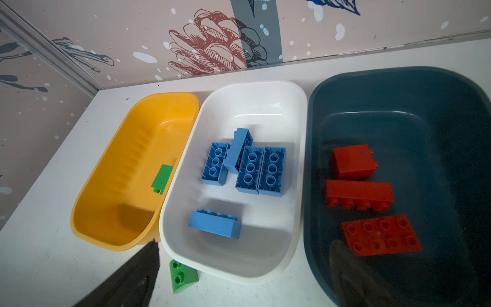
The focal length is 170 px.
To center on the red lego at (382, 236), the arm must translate right.
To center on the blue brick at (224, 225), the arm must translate left.
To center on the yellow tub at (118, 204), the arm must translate left.
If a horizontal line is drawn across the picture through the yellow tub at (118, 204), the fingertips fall below it.
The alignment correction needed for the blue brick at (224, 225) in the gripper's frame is 24 mm to the left and 87 mm down.
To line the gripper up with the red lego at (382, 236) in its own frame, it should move 144 mm to the right and 65 mm down.
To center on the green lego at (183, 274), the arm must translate left.
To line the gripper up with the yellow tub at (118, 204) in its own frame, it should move 228 mm to the left and 135 mm down.
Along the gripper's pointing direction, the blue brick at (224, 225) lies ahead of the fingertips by 91 mm.
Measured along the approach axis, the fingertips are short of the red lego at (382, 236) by 58 mm.
